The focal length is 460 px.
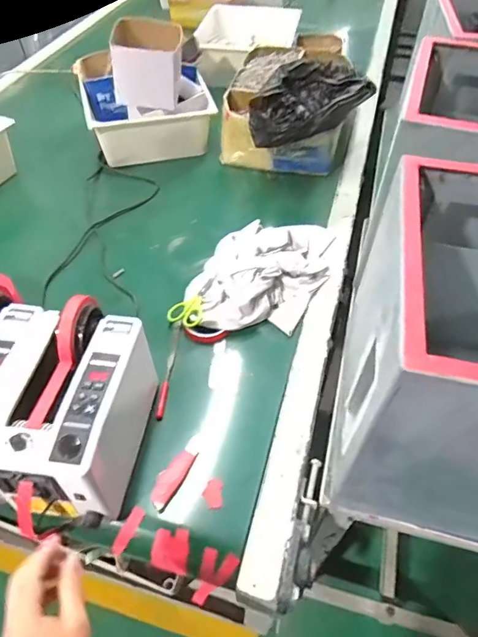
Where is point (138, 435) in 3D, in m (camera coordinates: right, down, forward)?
(-0.141, 0.164, 0.641)

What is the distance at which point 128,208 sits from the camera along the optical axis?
3.235 ft

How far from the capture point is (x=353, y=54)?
6.919 ft

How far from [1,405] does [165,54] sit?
0.761 metres

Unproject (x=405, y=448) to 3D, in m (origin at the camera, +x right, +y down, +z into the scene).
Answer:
(0.159, 0.124, 0.434)

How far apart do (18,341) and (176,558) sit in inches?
12.81

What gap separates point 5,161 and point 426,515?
3.435 ft

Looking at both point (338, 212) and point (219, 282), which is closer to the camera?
point (219, 282)

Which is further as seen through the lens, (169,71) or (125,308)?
(169,71)

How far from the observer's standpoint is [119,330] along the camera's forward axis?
1.889 ft

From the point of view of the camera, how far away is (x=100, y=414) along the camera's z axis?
494 millimetres

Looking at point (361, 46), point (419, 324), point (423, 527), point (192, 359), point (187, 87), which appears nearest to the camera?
point (419, 324)

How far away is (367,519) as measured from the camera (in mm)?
595

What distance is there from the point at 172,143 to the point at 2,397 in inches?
29.59

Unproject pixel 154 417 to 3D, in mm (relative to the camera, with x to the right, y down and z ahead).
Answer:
(-121, 141, 651)

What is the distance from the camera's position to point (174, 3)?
1.660m

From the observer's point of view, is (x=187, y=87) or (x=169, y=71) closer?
(x=169, y=71)

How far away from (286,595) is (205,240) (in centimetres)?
58.8

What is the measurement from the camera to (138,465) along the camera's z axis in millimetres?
607

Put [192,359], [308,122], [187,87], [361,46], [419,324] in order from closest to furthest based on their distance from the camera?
[419,324] < [192,359] < [308,122] < [187,87] < [361,46]

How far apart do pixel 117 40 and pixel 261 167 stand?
40.3cm

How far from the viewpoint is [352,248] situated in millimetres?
892

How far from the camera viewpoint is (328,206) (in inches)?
38.03
